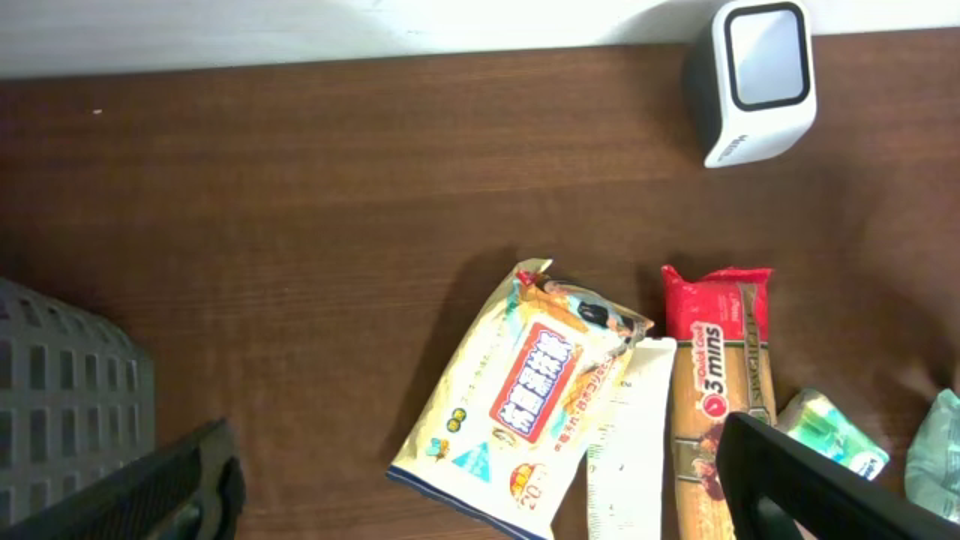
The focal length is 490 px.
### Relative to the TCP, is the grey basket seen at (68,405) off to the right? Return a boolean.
false

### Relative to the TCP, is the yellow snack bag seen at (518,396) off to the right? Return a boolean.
true

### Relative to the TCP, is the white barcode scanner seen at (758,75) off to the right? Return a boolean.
true

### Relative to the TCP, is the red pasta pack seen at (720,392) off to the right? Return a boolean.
true

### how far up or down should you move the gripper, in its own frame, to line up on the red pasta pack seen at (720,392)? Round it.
18 cm down

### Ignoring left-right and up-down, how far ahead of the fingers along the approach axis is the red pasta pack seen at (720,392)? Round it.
~23 cm

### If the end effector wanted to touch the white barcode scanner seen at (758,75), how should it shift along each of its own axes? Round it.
23 cm to the right; 4 cm up; 37 cm forward

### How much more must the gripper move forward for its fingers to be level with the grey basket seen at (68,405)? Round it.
~15 cm

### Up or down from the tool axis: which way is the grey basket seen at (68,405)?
down

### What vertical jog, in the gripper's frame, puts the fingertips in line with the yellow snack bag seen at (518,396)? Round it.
18 cm down

